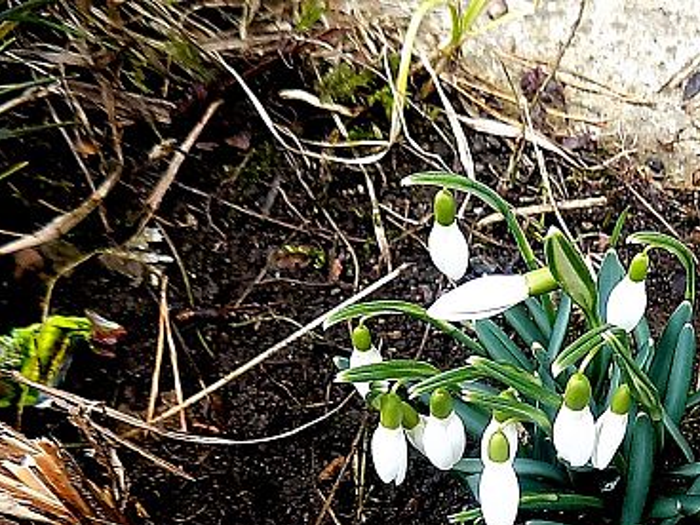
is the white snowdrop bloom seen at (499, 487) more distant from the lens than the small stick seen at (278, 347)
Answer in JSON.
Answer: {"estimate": false}
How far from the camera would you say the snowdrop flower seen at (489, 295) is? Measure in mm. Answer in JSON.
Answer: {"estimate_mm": 375}
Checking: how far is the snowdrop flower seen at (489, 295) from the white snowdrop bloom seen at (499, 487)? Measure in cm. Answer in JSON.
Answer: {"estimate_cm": 4.6}
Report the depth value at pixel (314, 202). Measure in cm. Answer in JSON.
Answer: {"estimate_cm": 52.3}
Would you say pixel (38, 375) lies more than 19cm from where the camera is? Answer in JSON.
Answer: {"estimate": true}
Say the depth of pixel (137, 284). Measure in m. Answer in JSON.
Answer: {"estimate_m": 0.494}
